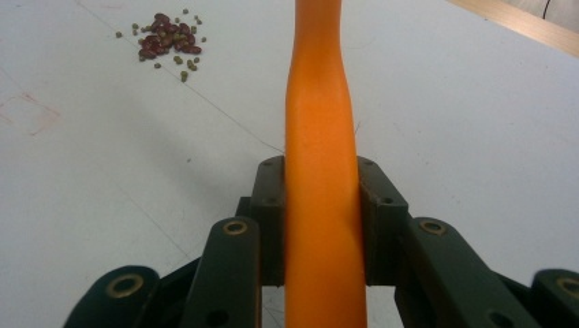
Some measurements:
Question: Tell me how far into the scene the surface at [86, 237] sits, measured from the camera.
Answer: From the lens, the surface at [86, 237] is about 0.179 meters away.

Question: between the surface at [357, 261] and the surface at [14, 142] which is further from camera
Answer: In terms of distance to the camera, between the surface at [357, 261] and the surface at [14, 142] the larger belongs to the surface at [14, 142].

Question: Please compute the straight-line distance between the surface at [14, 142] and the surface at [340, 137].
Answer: Between the surface at [14, 142] and the surface at [340, 137], the distance is 0.239 meters.

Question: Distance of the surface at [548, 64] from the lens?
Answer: From the lens, the surface at [548, 64] is about 0.298 meters away.

